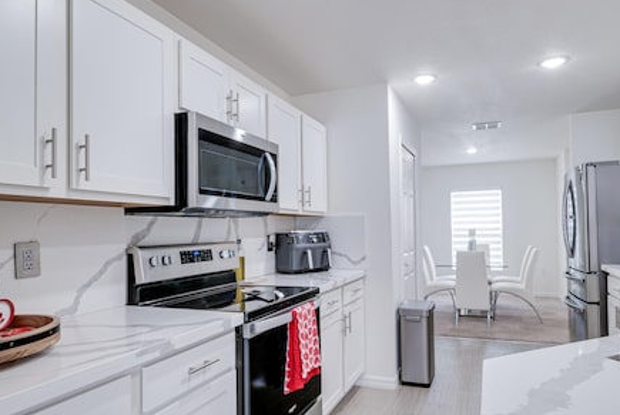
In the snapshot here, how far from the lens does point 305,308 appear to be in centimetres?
208

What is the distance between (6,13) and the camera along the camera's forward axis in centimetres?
124

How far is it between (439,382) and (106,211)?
8.87ft

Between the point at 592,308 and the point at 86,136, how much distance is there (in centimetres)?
360

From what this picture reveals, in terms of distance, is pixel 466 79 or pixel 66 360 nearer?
pixel 66 360

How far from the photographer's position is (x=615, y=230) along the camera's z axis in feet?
10.1

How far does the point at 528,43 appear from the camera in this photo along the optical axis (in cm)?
248

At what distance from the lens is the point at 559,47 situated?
253 centimetres

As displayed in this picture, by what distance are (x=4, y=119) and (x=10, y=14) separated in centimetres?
29

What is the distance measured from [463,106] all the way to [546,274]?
177 inches

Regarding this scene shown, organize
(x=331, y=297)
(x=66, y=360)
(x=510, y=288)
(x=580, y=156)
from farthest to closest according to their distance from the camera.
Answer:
(x=510, y=288)
(x=580, y=156)
(x=331, y=297)
(x=66, y=360)

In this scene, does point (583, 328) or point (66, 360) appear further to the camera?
point (583, 328)

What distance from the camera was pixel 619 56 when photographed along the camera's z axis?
262 centimetres

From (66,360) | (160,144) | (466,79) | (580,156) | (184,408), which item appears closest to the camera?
(66,360)

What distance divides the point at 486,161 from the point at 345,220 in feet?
15.7

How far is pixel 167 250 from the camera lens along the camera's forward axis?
2.04 metres

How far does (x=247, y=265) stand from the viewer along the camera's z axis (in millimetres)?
2809

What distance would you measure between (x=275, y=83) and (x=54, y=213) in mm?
2028

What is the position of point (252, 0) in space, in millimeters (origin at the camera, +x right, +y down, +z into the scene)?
(-271, -1019, 2112)

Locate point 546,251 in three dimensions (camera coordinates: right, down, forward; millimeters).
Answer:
(4113, 769, 6776)

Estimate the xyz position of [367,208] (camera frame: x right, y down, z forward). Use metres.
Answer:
(0.46, 0.01, 3.24)

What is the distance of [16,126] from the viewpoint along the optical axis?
1.26 meters
